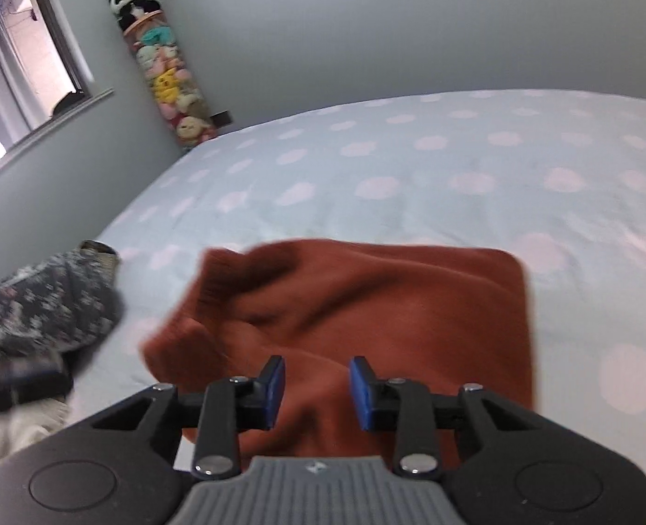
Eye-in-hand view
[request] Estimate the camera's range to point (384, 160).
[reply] 53.7 centimetres
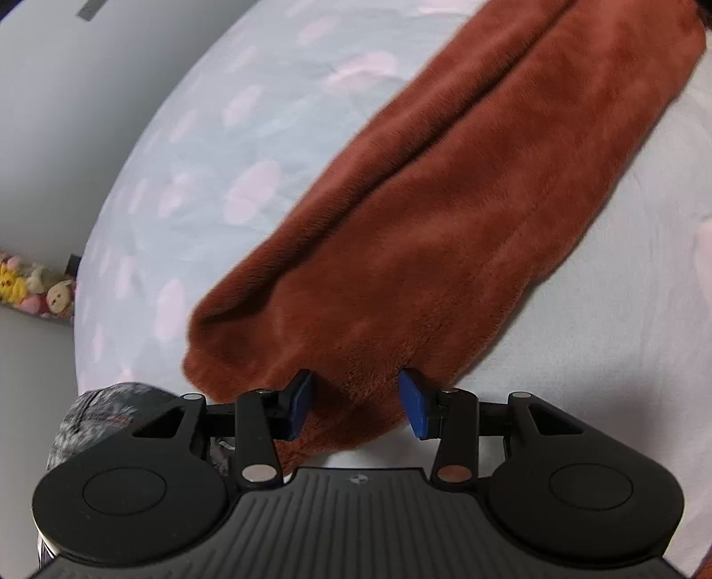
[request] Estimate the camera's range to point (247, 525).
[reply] 4.7 centimetres
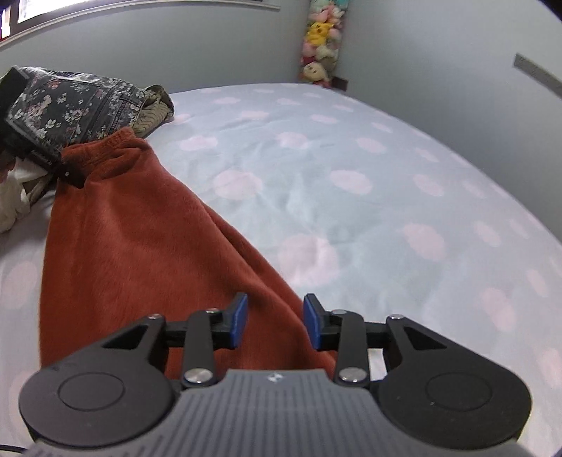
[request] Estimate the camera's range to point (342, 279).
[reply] 27.4 centimetres
